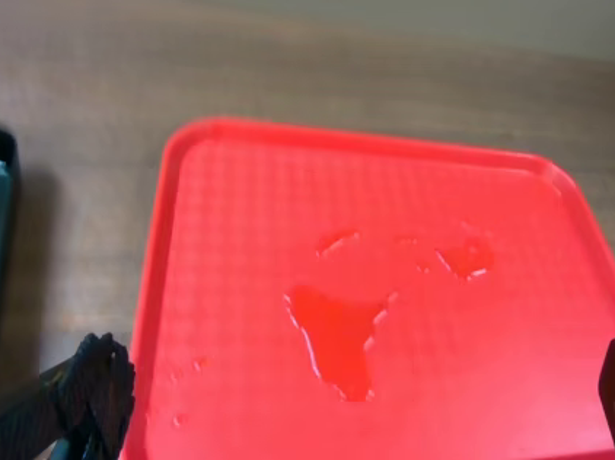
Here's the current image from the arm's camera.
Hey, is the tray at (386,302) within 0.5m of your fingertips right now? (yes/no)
yes
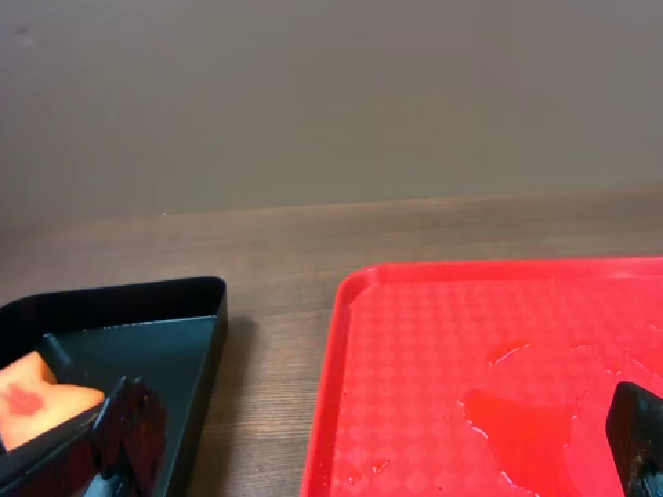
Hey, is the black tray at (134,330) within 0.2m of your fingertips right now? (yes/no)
no
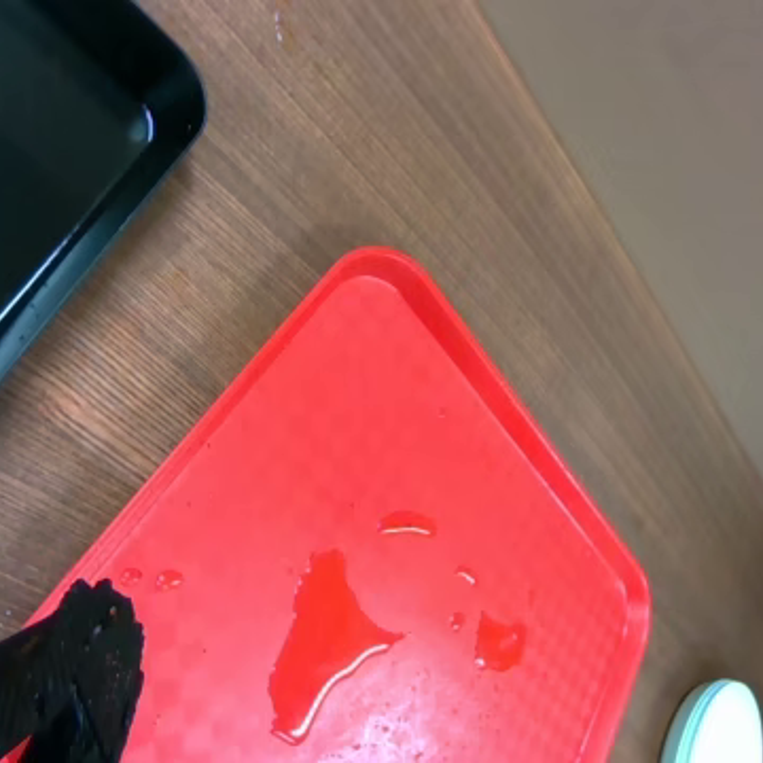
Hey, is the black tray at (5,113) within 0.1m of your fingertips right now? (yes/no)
no
